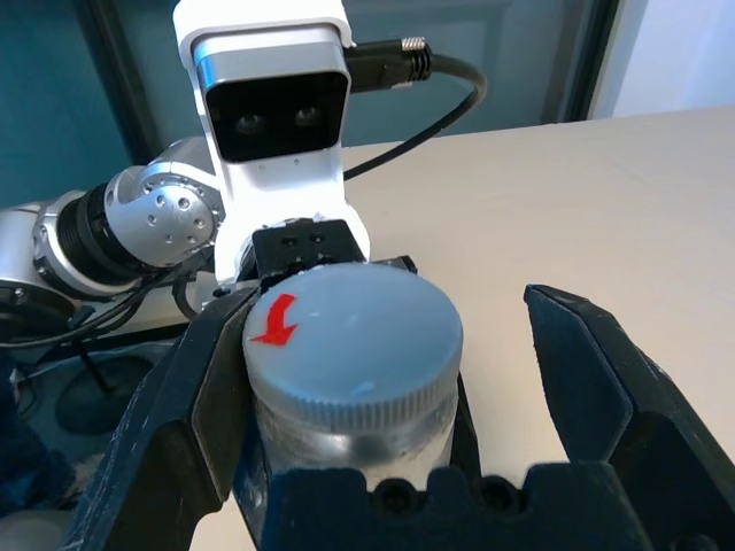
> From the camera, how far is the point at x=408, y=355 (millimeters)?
That's 96 mm.
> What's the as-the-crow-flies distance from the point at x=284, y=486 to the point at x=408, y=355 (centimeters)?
Best guess: 4.3 cm.
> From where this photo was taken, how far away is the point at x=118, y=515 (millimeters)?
Approximately 64 mm.
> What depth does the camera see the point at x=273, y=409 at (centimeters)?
Around 9.3 cm.
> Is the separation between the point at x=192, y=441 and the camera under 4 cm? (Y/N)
N
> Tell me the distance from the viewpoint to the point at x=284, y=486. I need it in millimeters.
Roughly 61 mm.
